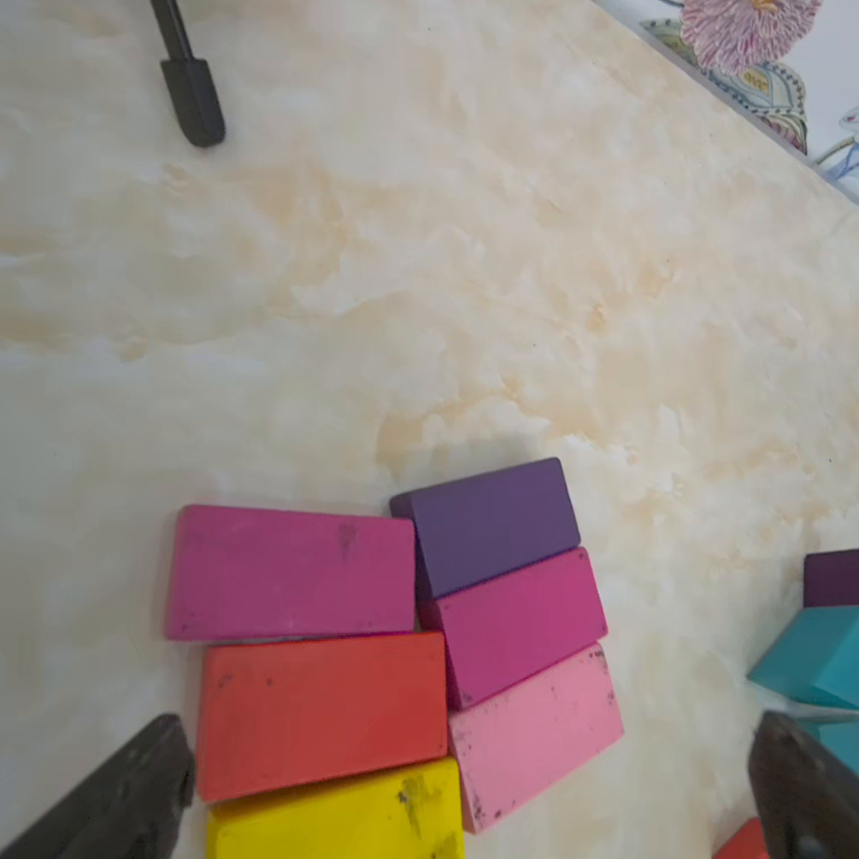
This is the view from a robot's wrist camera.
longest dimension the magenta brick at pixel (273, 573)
5.9 centimetres
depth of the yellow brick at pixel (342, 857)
13.3 centimetres
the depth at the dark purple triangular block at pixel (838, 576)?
27.0 centimetres
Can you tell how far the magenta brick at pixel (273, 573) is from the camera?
14.1 centimetres
